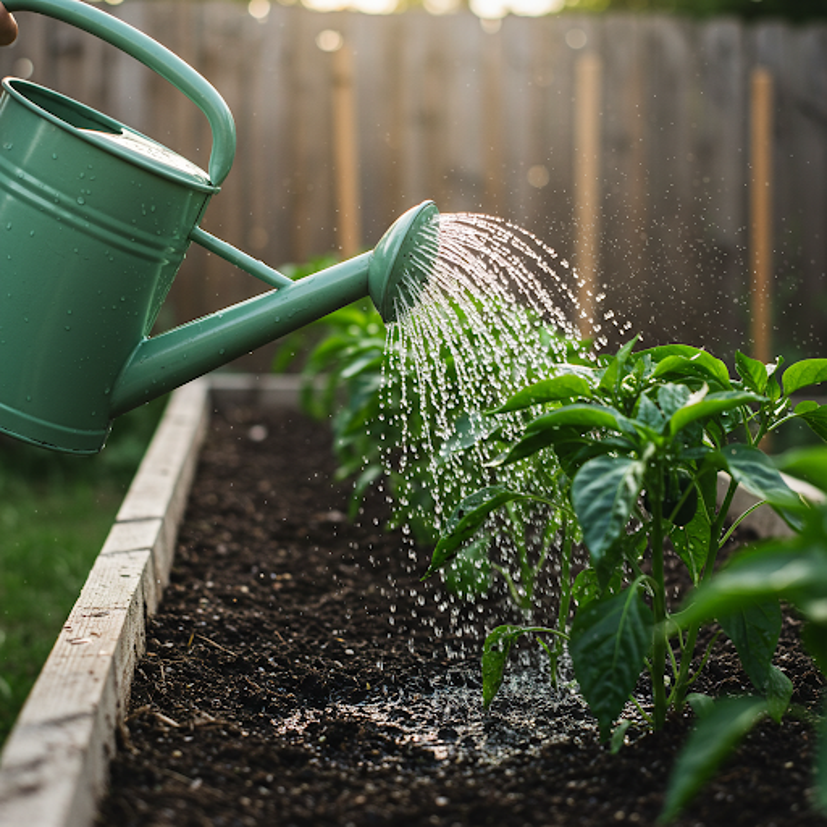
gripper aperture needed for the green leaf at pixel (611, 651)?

0.06 metres

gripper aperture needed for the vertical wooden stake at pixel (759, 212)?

0.05 metres

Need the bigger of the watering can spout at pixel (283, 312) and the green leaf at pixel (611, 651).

the watering can spout

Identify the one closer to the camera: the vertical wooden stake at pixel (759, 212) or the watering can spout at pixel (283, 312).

the watering can spout

